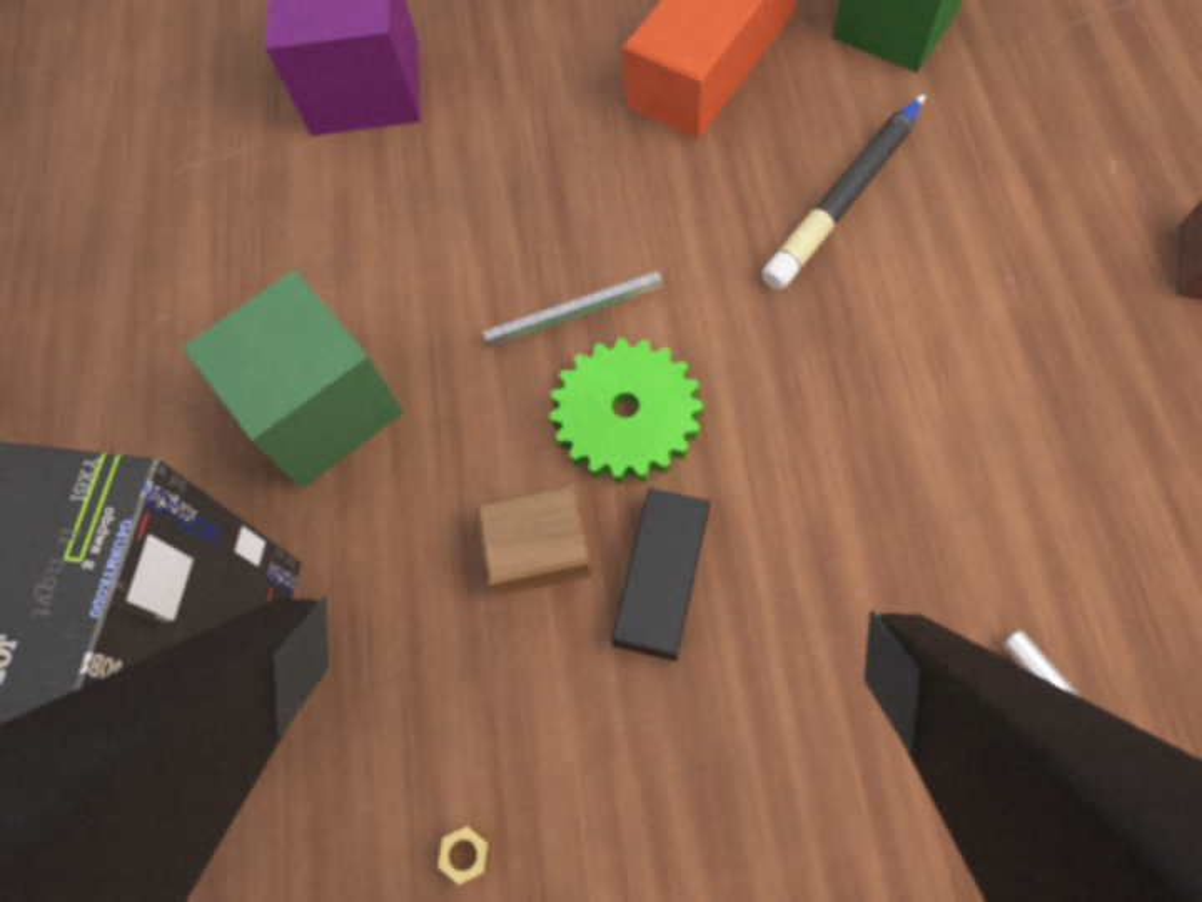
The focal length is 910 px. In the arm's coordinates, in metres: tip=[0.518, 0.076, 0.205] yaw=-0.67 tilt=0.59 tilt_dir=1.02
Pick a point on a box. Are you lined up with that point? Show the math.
Box: pixel (114, 567)
Where the gripper would land: (631, 730)
Offset right in the picture ≈ -0.111 m
Offset up in the picture ≈ 0.024 m
Picture right, in the arm's axes = (cos(yaw), sin(yaw)) = (cos(-0.67), sin(-0.67)) = (0.784, -0.621)
Picture up, in the arm's axes = (-sin(yaw), cos(yaw)) = (0.621, 0.784)
Move = offset right × picture right + offset up × picture up = -0.111 × (0.784, -0.621) + 0.024 × (0.621, 0.784) = (-0.072, 0.088) m
Target = tip + move = (0.518, 0.076) + (-0.072, 0.088) = (0.446, 0.164) m
Distance to move = √((-0.072)² + 0.088²) = 0.114 m
Lined up (within 0.02 m)? 0.114 ≥ 0.02, so no
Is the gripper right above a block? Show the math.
Block: pixel (661, 575)
Where the gripper would land: (631, 730)
Offset right in the picture ≈ 0.009 m
Offset up in the picture ≈ 0.044 m
Picture right, in the arm's axes = (cos(yaw), sin(yaw)) = (cos(-0.67), sin(-0.67)) = (0.784, -0.621)
Picture up, in the arm's axes = (-sin(yaw), cos(yaw)) = (0.621, 0.784)
Move = offset right × picture right + offset up × picture up = 0.009 × (0.784, -0.621) + 0.044 × (0.621, 0.784) = (0.034, 0.029) m
Target = tip + move = (0.518, 0.076) + (0.034, 0.029) = (0.552, 0.105) m
Distance to move = √(0.034² + 0.029²) = 0.045 m
Lined up (within 0.02 m)? 0.045 ≥ 0.02, so no
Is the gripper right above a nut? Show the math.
Nut: pixel (448, 854)
Where the gripper would land: (631, 730)
Offset right in the picture ≈ -0.050 m
Offset up in the picture ≈ -0.035 m
Picture right, in the arm's axes = (cos(yaw), sin(yaw)) = (cos(-0.67), sin(-0.67)) = (0.784, -0.621)
Picture up, in the arm's axes = (-sin(yaw), cos(yaw)) = (0.621, 0.784)
Move = offset right × picture right + offset up × picture up = -0.050 × (0.784, -0.621) + (-0.035) × (0.621, 0.784) = (-0.061, 0.004) m
Target = tip + move = (0.518, 0.076) + (-0.061, 0.004) = (0.457, 0.080) m
Distance to move = √((-0.061)² + 0.004²) = 0.061 m
Lined up (within 0.02 m)? 0.061 ≥ 0.02, so no
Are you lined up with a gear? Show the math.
Gear: pixel (636, 433)
Where the gripper would land: (631, 730)
Offset right in the picture ≈ 0.001 m
Offset up in the picture ≈ 0.092 m
Picture right, in the arm's axes = (cos(yaw), sin(yaw)) = (cos(-0.67), sin(-0.67)) = (0.784, -0.621)
Picture up, in the arm's axes = (-sin(yaw), cos(yaw)) = (0.621, 0.784)
Move = offset right × picture right + offset up × picture up = 0.001 × (0.784, -0.621) + 0.092 × (0.621, 0.784) = (0.058, 0.072) m
Target = tip + move = (0.518, 0.076) + (0.058, 0.072) = (0.576, 0.148) m
Distance to move = √(0.058² + 0.072²) = 0.092 m
Lined up (within 0.02 m)? 0.092 ≥ 0.02, so no
